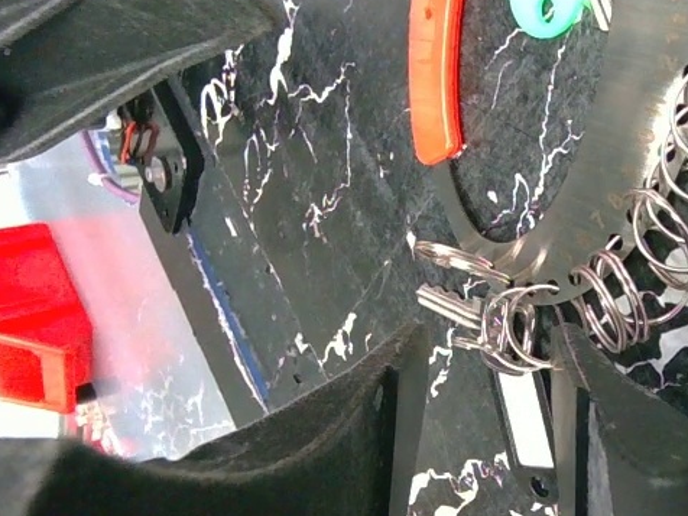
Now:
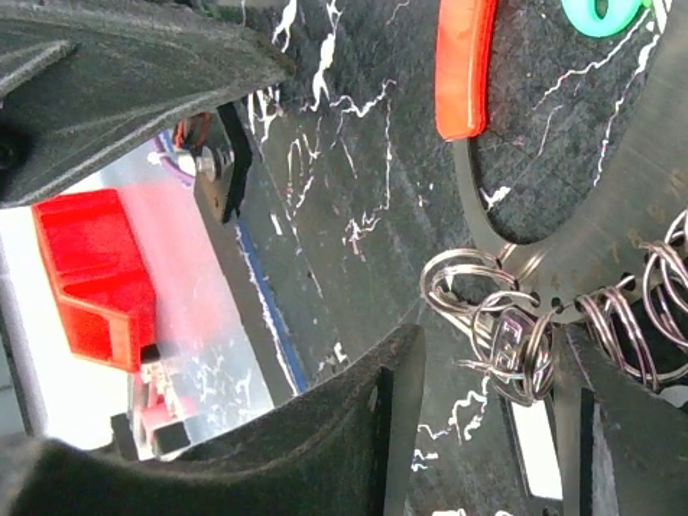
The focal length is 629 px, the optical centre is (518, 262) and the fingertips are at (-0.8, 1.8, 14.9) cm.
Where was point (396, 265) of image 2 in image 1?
[359, 239]
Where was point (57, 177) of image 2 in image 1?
[48, 131]
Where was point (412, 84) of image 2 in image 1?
[370, 63]
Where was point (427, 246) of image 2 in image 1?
[388, 214]
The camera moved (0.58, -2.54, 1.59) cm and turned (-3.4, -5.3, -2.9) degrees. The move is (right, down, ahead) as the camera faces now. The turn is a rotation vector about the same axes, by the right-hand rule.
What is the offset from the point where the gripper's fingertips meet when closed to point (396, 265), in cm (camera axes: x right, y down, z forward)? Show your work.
In image 1: (359, 239)
Lens distortion: small
Corrected for the turn = (359, 239) rotated by (3.4, 5.3, 2.9) degrees = (421, 196)
Parallax in y = 196 - 265 = -69 px
Pixels from centre = 196 - 262 = -66 px
Depth = (focal length × move down - pixels from centre × move ahead) / parallax = (629 × (-2.54) - (-66) × 1.59) / (-69) = (-1597.66 - (-104.94)) / (-69) = -1492.72 / (-69) = 21.6 cm
Right of the camera = (x - centre x) × depth / focal length = (396 - 518) × 21.6 / 629 = -4.2 cm
Down from the camera = (y - centre y) × depth / focal length = (265 - 262) × 21.6 / 629 = 0.1 cm
Offset = (right, down, depth) - fingertips = (-4.2, 0.1, 21.6) - (-0.8, 1.8, 14.9) = (-3.4, -1.7, 6.7) cm
Would closing now pinch that exact spot? no
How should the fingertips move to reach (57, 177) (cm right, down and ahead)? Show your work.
In image 1: (48, 131)
Lens distortion: small
Corrected for the turn = (48, 131) rotated by (3.4, 5.3, 2.9) degrees = (135, 80)
Parallax in y = 80 - 177 = -97 px
Pixels from centre = 80 - 262 = -182 px
Depth = (focal length × move down - pixels from centre × move ahead) / parallax = (629 × (-2.54) - (-182) × 1.59) / (-97) = (-1597.66 - (-289.38)) / (-97) = -1308.28 / (-97) = 13.5 cm
Right of the camera = (x - centre x) × depth / focal length = (57 - 518) × 13.5 / 629 = -9.9 cm
Down from the camera = (y - centre y) × depth / focal length = (177 - 262) × 13.5 / 629 = -1.8 cm
Offset = (right, down, depth) - fingertips = (-9.9, -1.8, 13.5) - (-0.8, 1.8, 14.9) = (-9.1, -3.6, -1.4) cm
Would closing now pinch that exact spot? no
